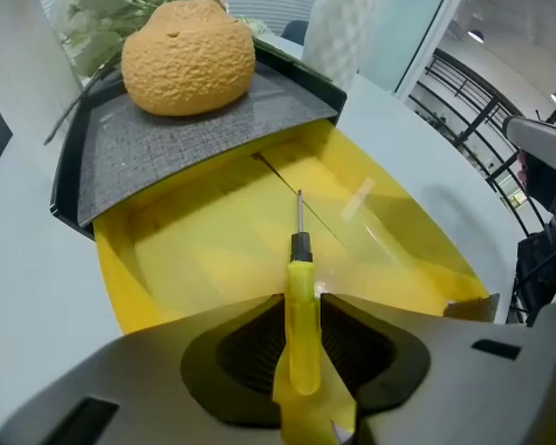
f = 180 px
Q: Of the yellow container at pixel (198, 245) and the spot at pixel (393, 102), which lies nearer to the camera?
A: The yellow container at pixel (198, 245).
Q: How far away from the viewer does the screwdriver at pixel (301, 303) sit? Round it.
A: Roughly 4 in.
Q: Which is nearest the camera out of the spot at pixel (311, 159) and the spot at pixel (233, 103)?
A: The spot at pixel (233, 103).
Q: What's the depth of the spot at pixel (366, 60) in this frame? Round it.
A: Roughly 46 in.
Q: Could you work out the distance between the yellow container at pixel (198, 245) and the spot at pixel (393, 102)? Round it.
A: Roughly 18 in.
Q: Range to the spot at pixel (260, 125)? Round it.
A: Roughly 4 in.
